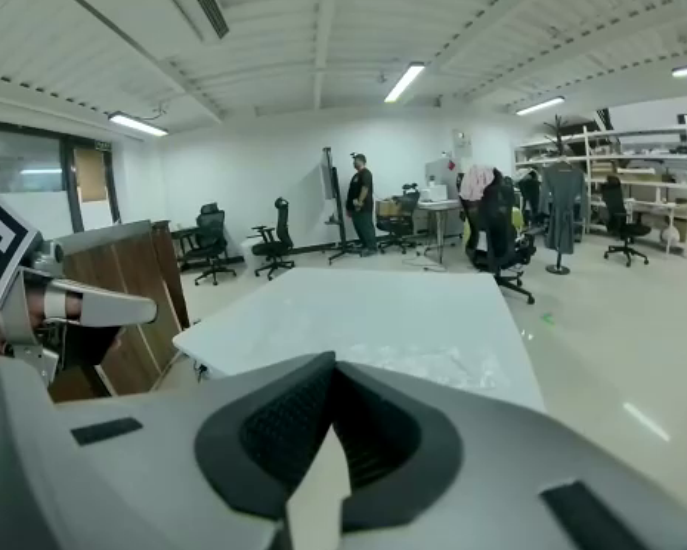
depth reading for the surface at [290, 189] (m) = 3.68
the surface at [212, 324] camera distance (m) = 0.58
3D distance between the surface at [313, 215] and the surface at [290, 189] (m) = 0.62
distance from camera to the surface at [442, 241] (m) = 3.08
the surface at [229, 287]-to-surface at [313, 215] depth gap (m) = 1.05
the surface at [454, 79]-the surface at [461, 126] closer to camera = surface at [454, 79]
